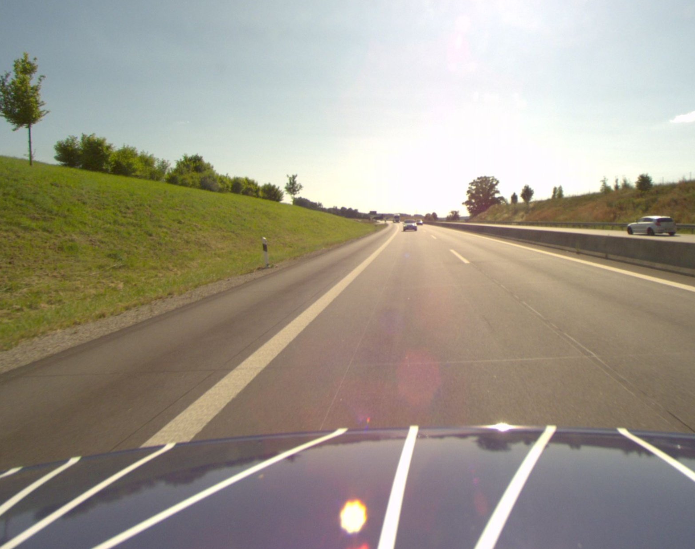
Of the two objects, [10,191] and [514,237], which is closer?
[10,191]

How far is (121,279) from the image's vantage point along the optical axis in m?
13.5

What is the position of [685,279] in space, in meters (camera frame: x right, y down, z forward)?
(7.84, 0.18, 8.31)

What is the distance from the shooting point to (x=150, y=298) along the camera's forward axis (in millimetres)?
10439

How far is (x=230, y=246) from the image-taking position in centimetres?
2268

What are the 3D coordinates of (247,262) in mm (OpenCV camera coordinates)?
(-4374, -651, 19645)

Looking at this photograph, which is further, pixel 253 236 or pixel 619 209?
pixel 619 209

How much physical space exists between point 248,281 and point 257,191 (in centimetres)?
4032

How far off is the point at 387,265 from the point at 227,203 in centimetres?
2053

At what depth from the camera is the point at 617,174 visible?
195 ft

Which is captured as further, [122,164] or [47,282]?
[122,164]

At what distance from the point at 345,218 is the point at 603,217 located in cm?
4257

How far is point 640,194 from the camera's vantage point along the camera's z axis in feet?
153

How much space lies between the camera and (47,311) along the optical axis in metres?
10.5

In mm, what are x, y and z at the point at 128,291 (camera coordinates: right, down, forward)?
(-5981, 376, 12761)

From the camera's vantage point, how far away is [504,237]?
2712 centimetres

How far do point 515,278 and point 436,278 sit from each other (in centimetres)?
208

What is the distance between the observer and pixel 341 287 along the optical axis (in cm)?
1044

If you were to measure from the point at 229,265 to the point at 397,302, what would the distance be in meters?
11.4

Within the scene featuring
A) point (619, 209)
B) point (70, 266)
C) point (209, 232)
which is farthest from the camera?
point (619, 209)

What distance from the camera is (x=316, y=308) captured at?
27.5 feet

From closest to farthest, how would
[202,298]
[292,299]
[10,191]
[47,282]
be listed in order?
[292,299] → [202,298] → [47,282] → [10,191]

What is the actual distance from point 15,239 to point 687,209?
1826 inches
